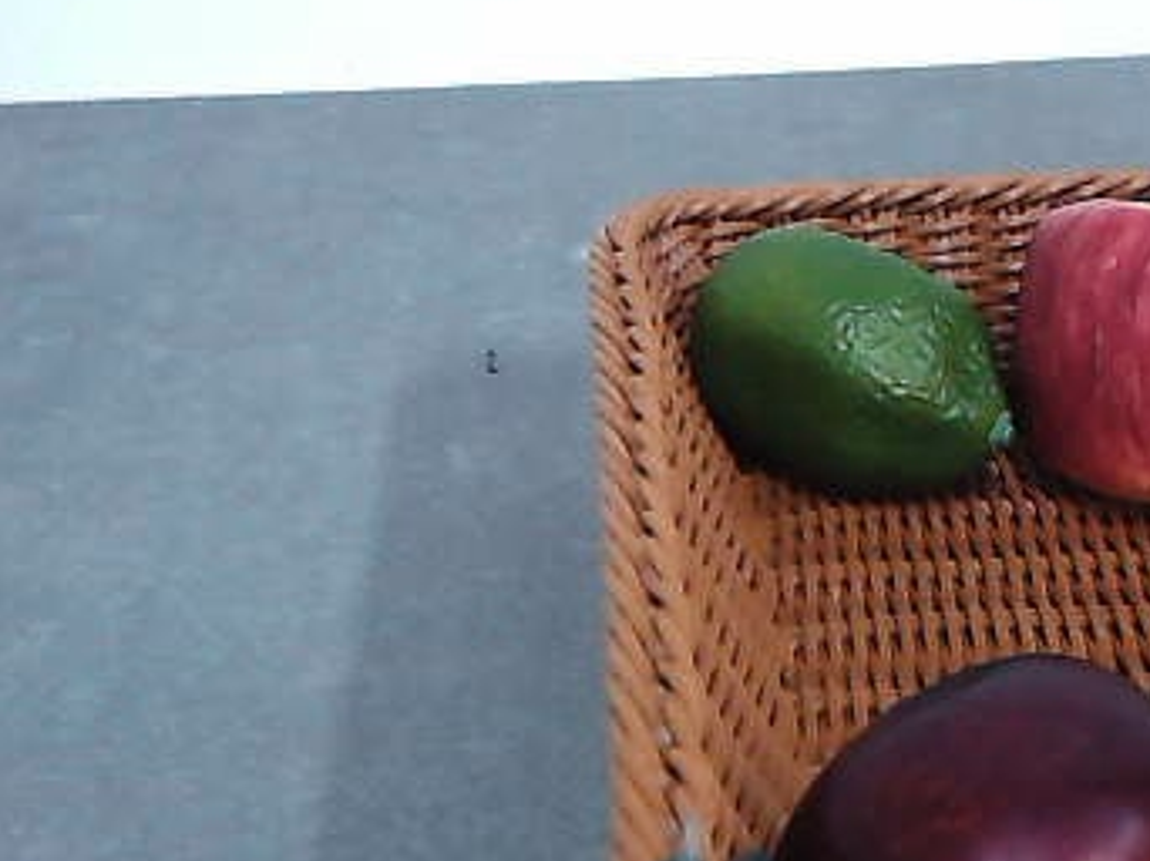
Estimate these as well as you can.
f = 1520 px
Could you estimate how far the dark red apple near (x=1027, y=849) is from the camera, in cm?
19.7cm
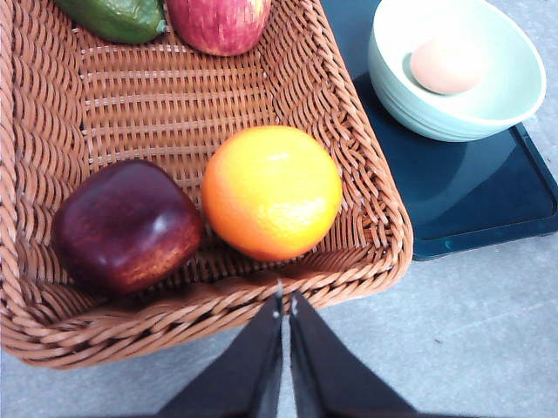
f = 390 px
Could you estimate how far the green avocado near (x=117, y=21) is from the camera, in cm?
25.5cm
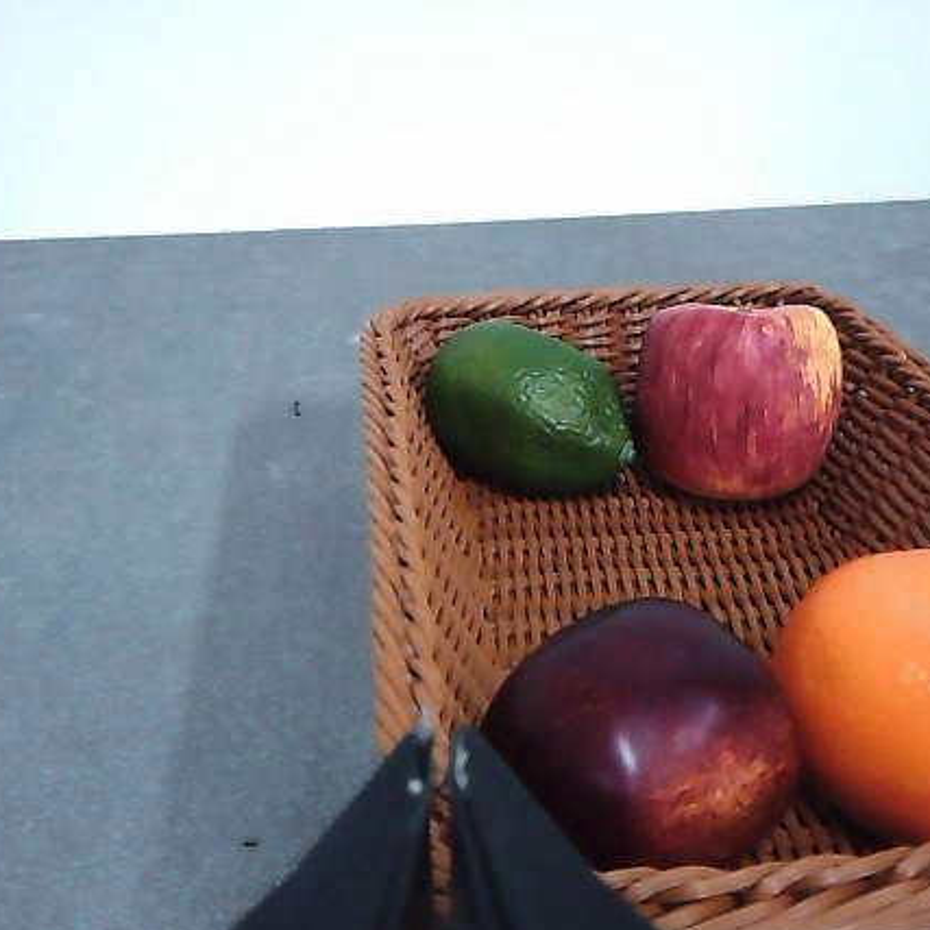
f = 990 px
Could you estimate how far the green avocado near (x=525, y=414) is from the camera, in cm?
34.6cm
